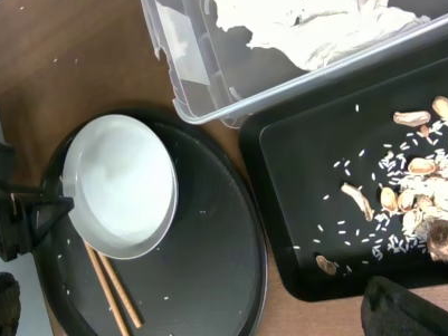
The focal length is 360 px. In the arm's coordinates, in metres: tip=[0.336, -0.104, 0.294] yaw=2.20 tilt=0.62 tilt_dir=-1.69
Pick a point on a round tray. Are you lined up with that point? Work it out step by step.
Round tray: pixel (196, 282)
Spot straight below the gripper: (330, 191)
Error right in the picture: about -0.151 m
Error up in the picture: about -0.119 m
Picture right, in the arm's axes = (cos(yaw), sin(yaw)) = (cos(2.20), sin(2.20)) = (-0.589, 0.808)
Picture up, in the arm's axes = (-sin(yaw), cos(yaw)) = (-0.808, -0.589)
Move = error right * picture right + error up * picture up = -0.151 * (-0.589, 0.808) + (-0.119) * (-0.808, -0.589) = (0.185, -0.052) m
New position = tip + move = (0.336, -0.104) + (0.185, -0.052) = (0.521, -0.156) m
Distance to move = sqrt(0.185^2 + (-0.052)^2) = 0.192 m
Lined up (within 0.02 m)? 0.192 >= 0.02, so no
